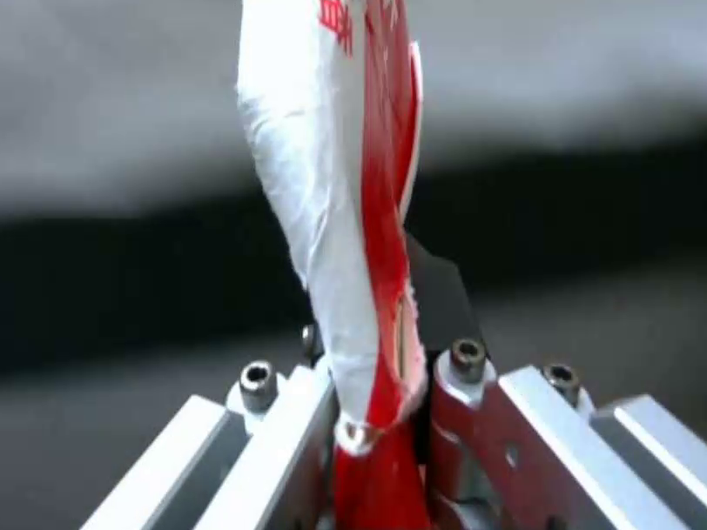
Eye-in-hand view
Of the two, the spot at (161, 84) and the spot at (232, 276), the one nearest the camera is the spot at (161, 84).
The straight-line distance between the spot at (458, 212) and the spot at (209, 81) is 18.6 centimeters.
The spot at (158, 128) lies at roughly 26.7 centimeters from the camera.
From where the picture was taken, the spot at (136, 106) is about 26.0 centimeters away.
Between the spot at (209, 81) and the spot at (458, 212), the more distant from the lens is the spot at (458, 212).
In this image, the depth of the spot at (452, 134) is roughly 27.9 centimeters.
